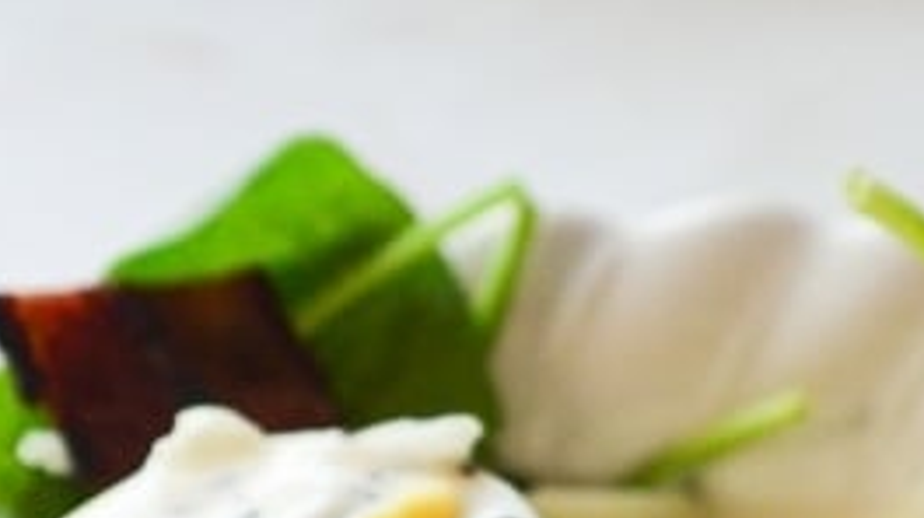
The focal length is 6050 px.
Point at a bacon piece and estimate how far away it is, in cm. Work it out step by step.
Pixel: (155, 362)
Endpoints: (8, 362), (316, 365)
Span in the image = √((316 − 8)² + (365 − 362)²) = 308 px
Physical span ≈ 2.5 cm
Depth = focal length × physical span / span in the image = 6050 × 2.5 / 308 = 49.1 cm
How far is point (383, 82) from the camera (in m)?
0.62
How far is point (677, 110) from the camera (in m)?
0.62
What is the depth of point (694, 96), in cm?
62.2
